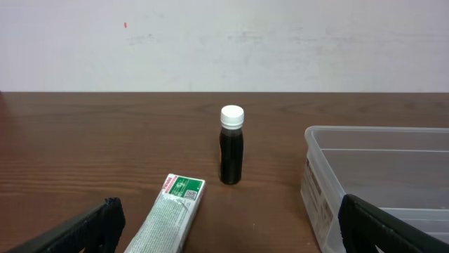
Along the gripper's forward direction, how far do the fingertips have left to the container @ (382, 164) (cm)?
The container @ (382, 164) is 18.0 cm ahead.

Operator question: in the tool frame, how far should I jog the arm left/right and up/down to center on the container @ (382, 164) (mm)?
It's 211 mm right and 107 mm down in the gripper's frame.

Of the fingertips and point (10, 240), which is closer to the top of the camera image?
The fingertips are nearer the top of the camera image than point (10, 240).

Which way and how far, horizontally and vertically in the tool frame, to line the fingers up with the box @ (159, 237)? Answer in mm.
To center the box @ (159, 237) on the tool axis, the gripper moves 68 mm left and 131 mm down.

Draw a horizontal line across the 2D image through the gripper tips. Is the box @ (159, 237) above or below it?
In the 2D image, the box @ (159, 237) is below the gripper tips.

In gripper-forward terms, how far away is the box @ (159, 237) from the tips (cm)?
Still 8.7 cm.

